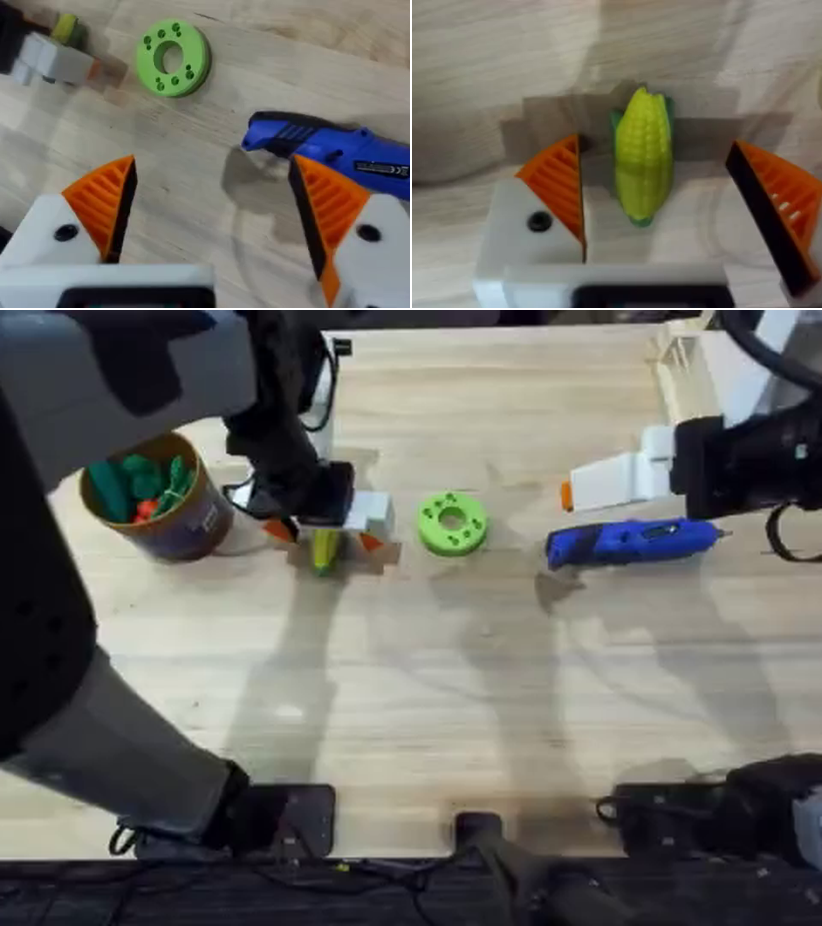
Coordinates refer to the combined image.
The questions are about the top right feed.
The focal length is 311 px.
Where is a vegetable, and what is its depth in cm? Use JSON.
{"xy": [644, 158], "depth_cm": 18.3}
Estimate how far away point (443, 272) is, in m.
0.234
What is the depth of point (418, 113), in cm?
17.4
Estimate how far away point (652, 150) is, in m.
0.180
